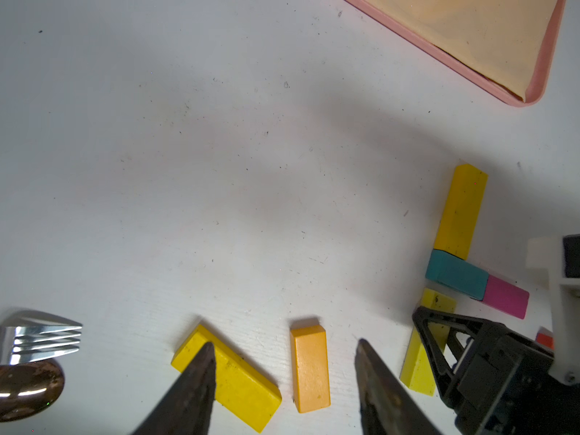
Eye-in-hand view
- After a 2 in push forward along its pointing axis, is the end effector still shy of the brown spoon near <3, 393>?
- No
- Please find the distance between the fork near <15, 345> and the gripper's fingertips. Give it in inches.
- Something like 7.9 in.
- Going 3 in along the direction the fingers point: short of the yellow block near <462, 207> still?
- Yes
- How far should you strafe to line up with the brown spoon near <3, 393>, in inches?
- 7.6 in left or so.
- To grab the yellow block near <462, 207>, do I steer left or right?
- The yellow block near <462, 207>? right.
